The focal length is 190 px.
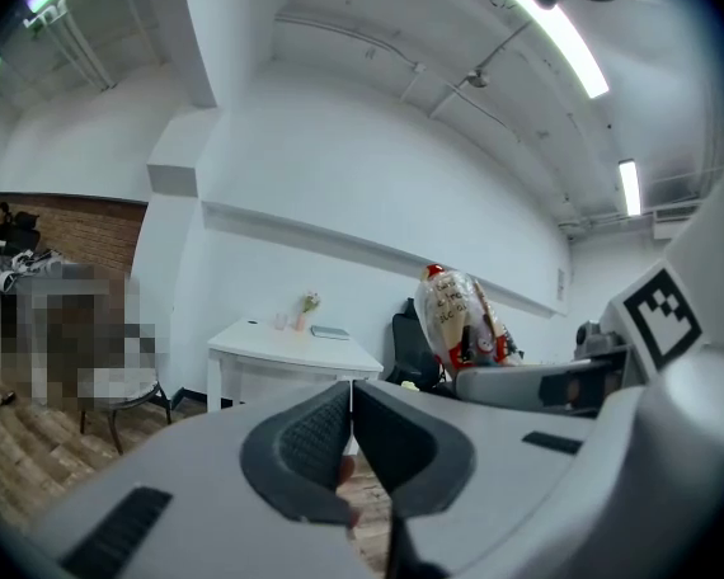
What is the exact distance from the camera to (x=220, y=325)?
114.5cm

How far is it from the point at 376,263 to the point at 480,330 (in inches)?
55.53

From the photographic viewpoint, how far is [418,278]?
167.7 centimetres

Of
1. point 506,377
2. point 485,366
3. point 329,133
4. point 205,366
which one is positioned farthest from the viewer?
point 329,133

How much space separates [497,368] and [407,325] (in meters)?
1.418

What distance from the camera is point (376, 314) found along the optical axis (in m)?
1.541

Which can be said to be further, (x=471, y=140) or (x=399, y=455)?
(x=471, y=140)

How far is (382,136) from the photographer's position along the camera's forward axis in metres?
1.390

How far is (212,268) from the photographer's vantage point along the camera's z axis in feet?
3.683

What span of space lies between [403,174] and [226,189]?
136.6cm

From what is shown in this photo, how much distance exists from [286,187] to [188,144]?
2.413ft

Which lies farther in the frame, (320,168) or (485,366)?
(320,168)

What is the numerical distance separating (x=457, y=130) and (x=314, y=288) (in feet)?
7.848

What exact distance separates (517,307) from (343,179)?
2680 millimetres

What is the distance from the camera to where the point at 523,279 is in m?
2.088

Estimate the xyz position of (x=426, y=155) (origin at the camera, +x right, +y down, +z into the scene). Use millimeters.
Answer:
(627, -1258, 1548)

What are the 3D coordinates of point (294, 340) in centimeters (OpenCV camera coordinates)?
(-37.1, 28.7, 99.8)

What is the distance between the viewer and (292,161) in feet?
3.761

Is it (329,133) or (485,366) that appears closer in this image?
(485,366)

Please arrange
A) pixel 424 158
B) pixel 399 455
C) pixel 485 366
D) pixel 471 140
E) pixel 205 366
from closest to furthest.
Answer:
pixel 399 455 < pixel 485 366 < pixel 205 366 < pixel 424 158 < pixel 471 140

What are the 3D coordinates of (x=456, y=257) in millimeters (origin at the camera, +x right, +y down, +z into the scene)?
(861, -288, 1645)

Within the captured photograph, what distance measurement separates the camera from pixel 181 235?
2.916ft

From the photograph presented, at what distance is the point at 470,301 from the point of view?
16.3 centimetres
